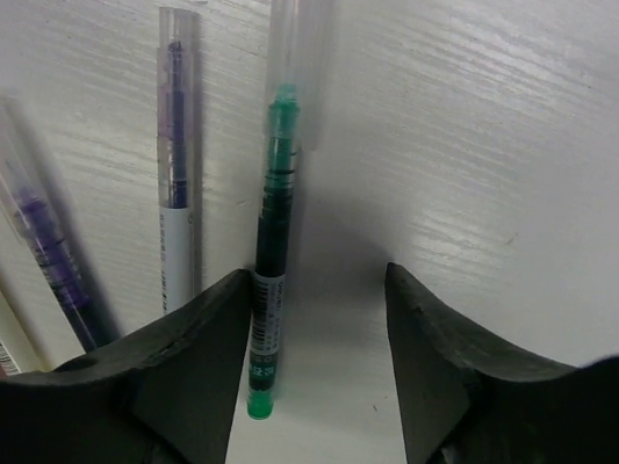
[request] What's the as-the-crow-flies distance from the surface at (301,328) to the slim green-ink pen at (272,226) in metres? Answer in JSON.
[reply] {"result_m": 0.041}
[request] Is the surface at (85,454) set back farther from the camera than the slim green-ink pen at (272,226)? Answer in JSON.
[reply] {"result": false}
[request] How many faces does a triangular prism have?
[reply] Five faces
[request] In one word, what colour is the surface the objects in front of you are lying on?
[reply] Grey
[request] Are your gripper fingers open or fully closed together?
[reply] My gripper fingers are open, with a gap between them.
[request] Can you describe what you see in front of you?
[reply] Several slim pens with clear caps lie on a pale, streaky surface. One is green and lies beside the tip of my left gripper finger, while others to the left have dark or purple parts. My two black fingers reach in from the bottom of the view.
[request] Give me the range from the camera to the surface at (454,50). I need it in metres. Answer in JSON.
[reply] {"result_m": 0.121}
